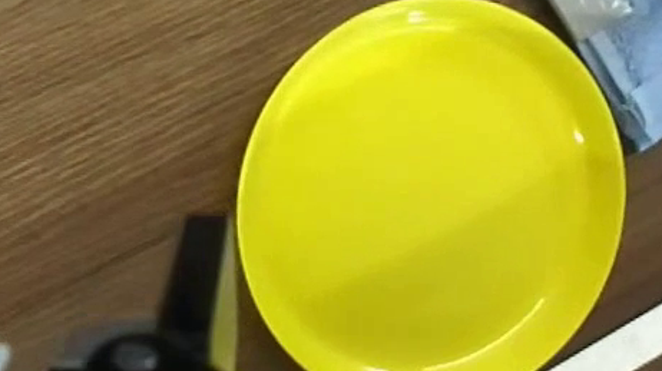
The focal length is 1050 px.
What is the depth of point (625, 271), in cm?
51.5
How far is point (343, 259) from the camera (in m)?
0.47
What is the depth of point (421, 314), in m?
0.48
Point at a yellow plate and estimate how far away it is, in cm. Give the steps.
Pixel: (432, 181)
Edges: (240, 187), (621, 219)
Span in pixels = sqrt((621 - 240)^2 + (219 - 187)^2) = 382 px
Actual span: about 17.9 cm
Distance = focal length * actual span / span in pixels = 1050 * 17.9 / 382 = 49.2 cm
